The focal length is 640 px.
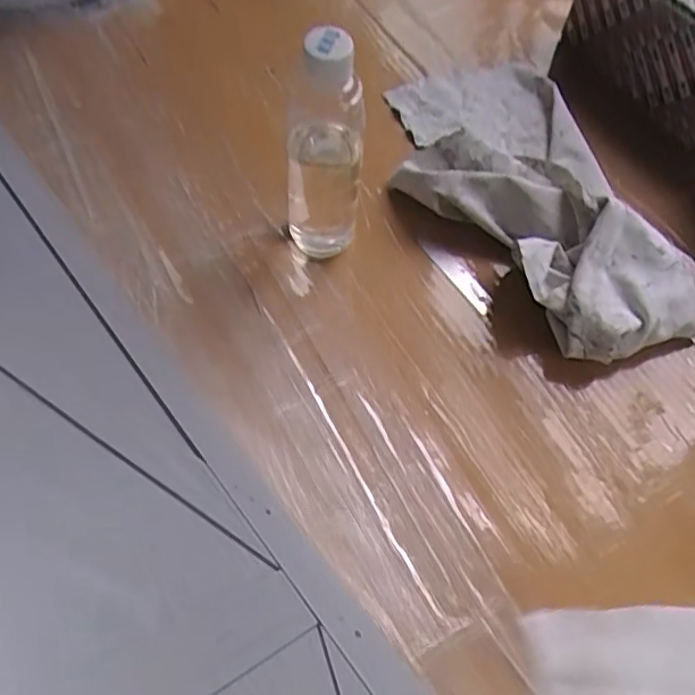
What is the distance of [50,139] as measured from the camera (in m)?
0.59

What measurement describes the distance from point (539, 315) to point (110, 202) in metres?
0.39

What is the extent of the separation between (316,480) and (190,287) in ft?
0.66

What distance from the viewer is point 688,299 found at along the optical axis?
50.4cm

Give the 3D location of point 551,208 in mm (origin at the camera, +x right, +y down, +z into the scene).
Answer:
(170, -116, 541)

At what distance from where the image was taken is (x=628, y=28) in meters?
0.63

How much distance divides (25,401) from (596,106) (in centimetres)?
63.4

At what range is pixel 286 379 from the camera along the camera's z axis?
19.56 inches

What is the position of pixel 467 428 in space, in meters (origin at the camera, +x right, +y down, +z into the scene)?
(0.091, 0.062, 0.489)

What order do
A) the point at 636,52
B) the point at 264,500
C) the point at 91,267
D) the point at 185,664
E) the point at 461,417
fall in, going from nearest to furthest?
1. the point at 185,664
2. the point at 264,500
3. the point at 461,417
4. the point at 91,267
5. the point at 636,52

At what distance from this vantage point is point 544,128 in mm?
633

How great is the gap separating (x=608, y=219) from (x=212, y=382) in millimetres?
331

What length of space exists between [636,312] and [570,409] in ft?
0.29

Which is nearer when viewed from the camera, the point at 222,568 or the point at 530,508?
the point at 222,568

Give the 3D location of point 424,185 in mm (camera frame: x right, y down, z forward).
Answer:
(66, -140, 558)

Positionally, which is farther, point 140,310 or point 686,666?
point 140,310

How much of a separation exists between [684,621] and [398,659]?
7.28 inches

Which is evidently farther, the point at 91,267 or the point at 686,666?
the point at 91,267

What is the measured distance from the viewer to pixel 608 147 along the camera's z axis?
0.71 meters

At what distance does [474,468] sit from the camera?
0.48 meters

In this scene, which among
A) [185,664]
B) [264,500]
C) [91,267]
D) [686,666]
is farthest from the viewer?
[91,267]

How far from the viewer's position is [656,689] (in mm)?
248

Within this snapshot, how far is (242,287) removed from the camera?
0.52 meters
